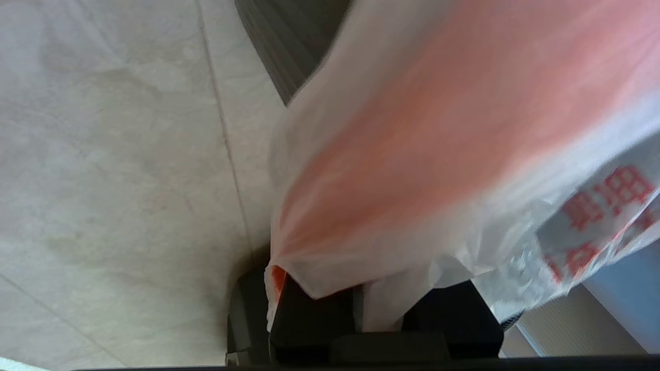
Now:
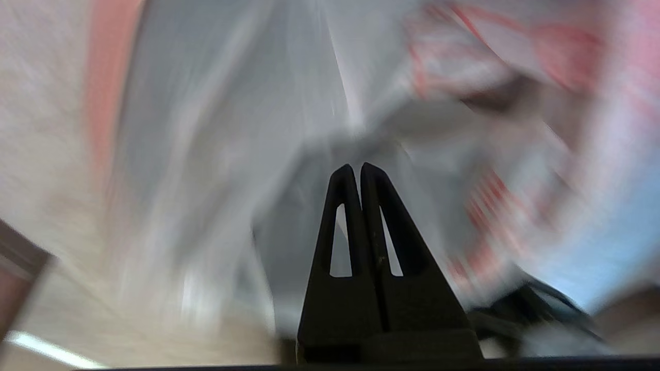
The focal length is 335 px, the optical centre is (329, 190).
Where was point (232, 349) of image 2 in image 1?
[170, 323]
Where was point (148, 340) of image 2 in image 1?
[62, 319]
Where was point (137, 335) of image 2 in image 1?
[47, 313]
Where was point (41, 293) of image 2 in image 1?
out of view
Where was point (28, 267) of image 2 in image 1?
out of view
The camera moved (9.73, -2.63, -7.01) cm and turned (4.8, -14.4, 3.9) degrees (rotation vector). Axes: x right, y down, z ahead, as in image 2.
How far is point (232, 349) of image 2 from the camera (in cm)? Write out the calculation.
In image 1: (170, 323)
Lens distortion: small
With the camera's turn undone = (170, 323) rotated by (-4.8, 14.4, -3.9) degrees = (270, 352)
Parallax in x = 270 − 232 = 38 px
Pixels from centre = 270 − 329 = -59 px
Depth = (focal length × move right − pixels from centre × move ahead) / parallax = (335 × 9.73 − (-59) × (-7.01)) / 38 = (3259.55 − 413.59) / 38 = 2845.96 / 38 = 74.9 cm
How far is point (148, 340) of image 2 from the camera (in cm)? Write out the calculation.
In image 1: (62, 319)
Lens distortion: small
With the camera's turn undone = (62, 319) rotated by (-4.8, 14.4, -3.9) degrees = (181, 344)
Parallax in x = 181 − 148 = 33 px
Pixels from centre = 181 − 329 = -148 px
Depth = (focal length × move right − pixels from centre × move ahead) / parallax = (335 × 9.73 − (-148) × (-7.01)) / 33 = (3259.55 − 1037.48) / 33 = 2222.07 / 33 = 67.3 cm
